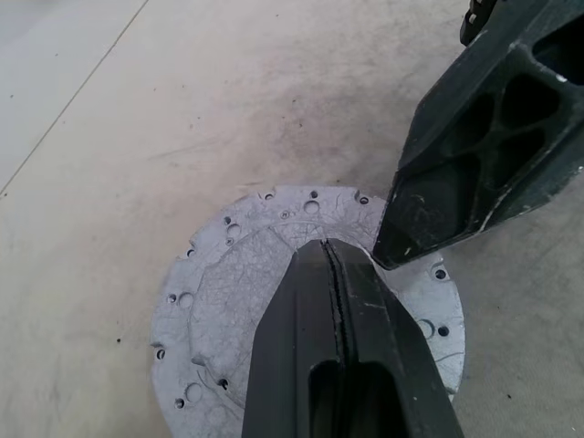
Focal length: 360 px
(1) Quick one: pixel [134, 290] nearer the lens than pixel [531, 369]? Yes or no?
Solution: No.
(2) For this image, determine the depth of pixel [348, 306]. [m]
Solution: 0.066 m.
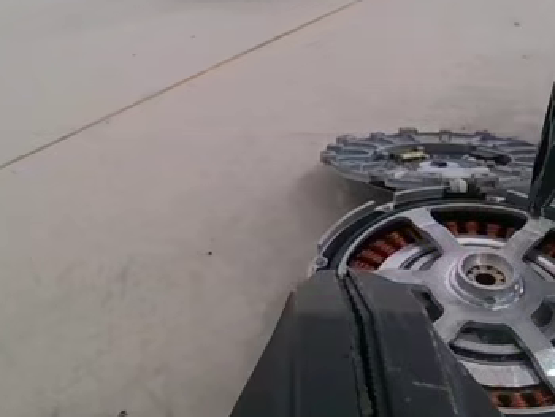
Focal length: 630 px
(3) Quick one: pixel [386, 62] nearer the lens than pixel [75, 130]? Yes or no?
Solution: No.
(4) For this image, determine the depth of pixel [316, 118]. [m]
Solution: 0.305 m.
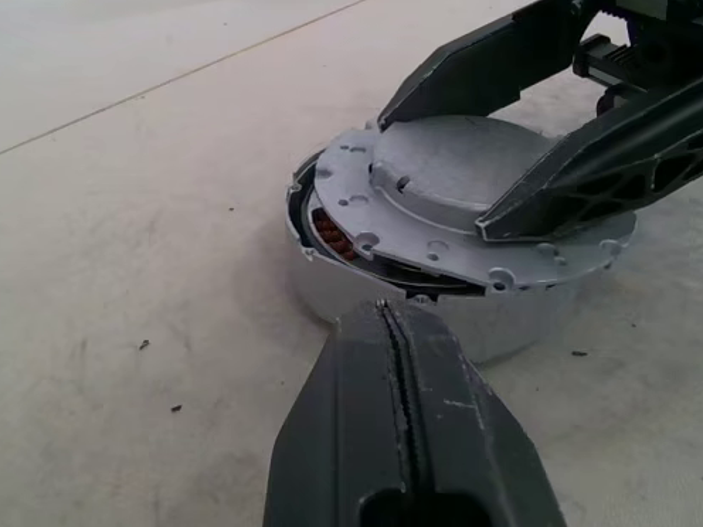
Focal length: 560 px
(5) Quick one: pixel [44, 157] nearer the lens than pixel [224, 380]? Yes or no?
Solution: No.
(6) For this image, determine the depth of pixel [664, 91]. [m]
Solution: 0.135 m.
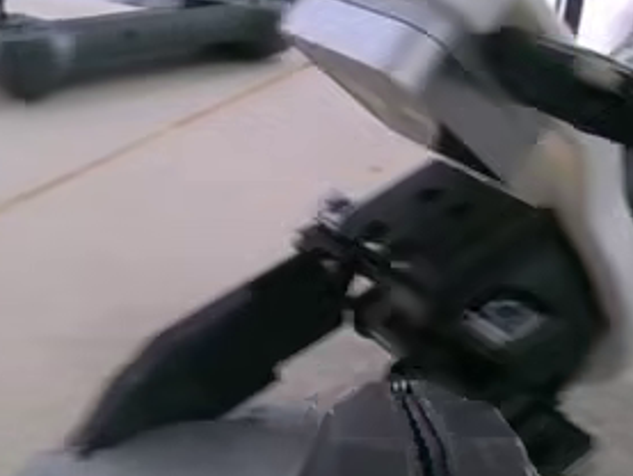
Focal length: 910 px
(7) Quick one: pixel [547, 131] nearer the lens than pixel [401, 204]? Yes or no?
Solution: Yes.
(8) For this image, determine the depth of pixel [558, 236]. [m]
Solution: 0.189 m.
